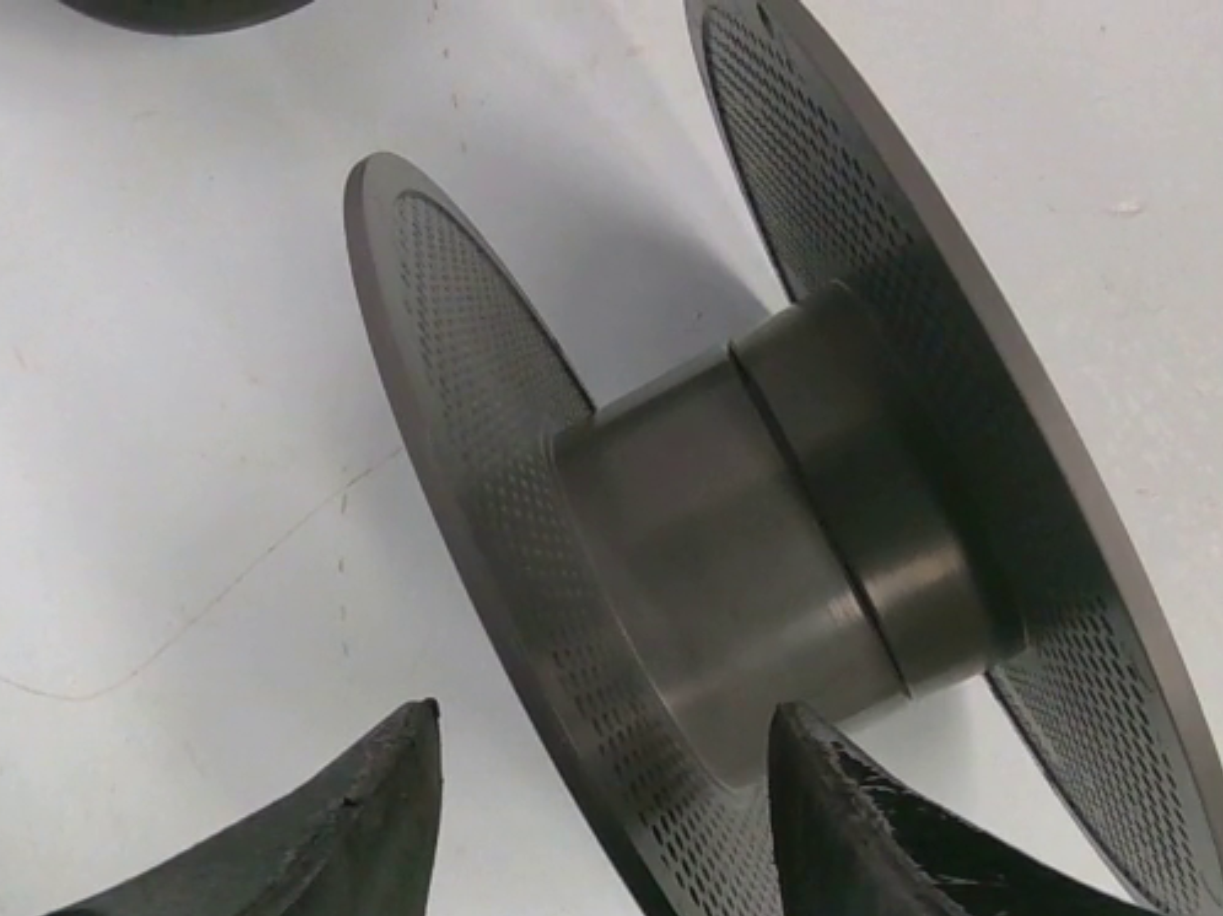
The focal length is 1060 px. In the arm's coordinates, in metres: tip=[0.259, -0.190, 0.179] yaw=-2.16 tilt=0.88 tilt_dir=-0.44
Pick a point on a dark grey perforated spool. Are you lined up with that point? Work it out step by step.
Dark grey perforated spool: at (1103, 661)
Going straight down, the gripper lands at: (605, 725)
Offset right in the image ≈ 0.071 m
Offset up in the image ≈ 0.008 m
Image right, in the arm's axes = (cos(yaw), sin(yaw)) = (cos(-2.16), sin(-2.16)) = (-0.556, -0.831)
Image up, in the arm's axes = (-sin(yaw), cos(yaw)) = (0.831, -0.556)
Move = offset right × image right + offset up × image up = 0.071 × (-0.556, -0.831) + 0.008 × (0.831, -0.556) = (-0.033, -0.063) m
Goal = tip + move = (0.259, -0.190) + (-0.033, -0.063) = (0.226, -0.253) m
Distance to move = √((-0.033)² + (-0.063)²) = 0.071 m
Lined up (within 0.02 m)? 0.071 ≥ 0.02, so no
